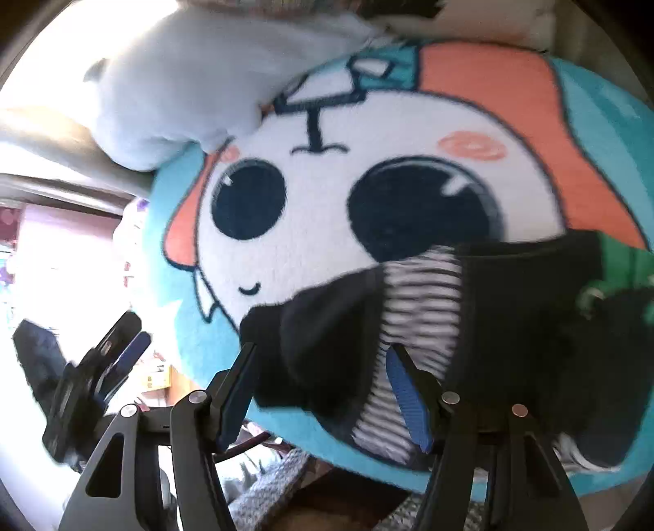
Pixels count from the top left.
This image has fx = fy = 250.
Checking: how far is the spot at pixel (458,288) from my camera right now, in m?
0.117 m

Looking at this photo, what's the depth of the blanket seen at (196,347), in m?
0.254 m

What is the distance between the camera and the spot at pixel (227,213), in m?
0.240 m

Depth reading at the spot at pixel (512,168), in m?
0.120 m

Let me know the depth of the spot at pixel (274,221). Measure in m.
0.208 m

How far off is the spot at pixel (288,150) from whoever took this picture, in m?
0.208 m

